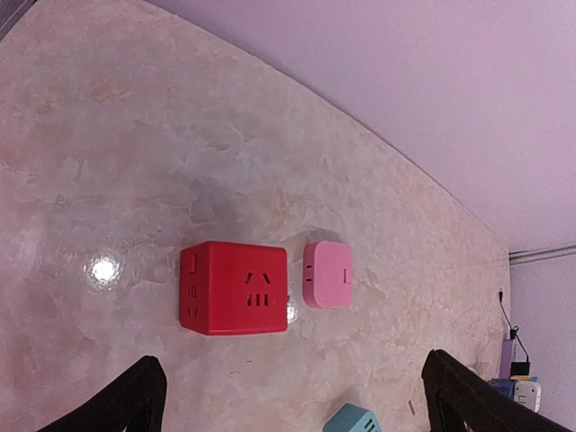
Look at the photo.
The lateral offset of the red cube from the gripper fingertips is 36 millimeters left.
Distance from the fingertips to the pink block: 206 millimeters.
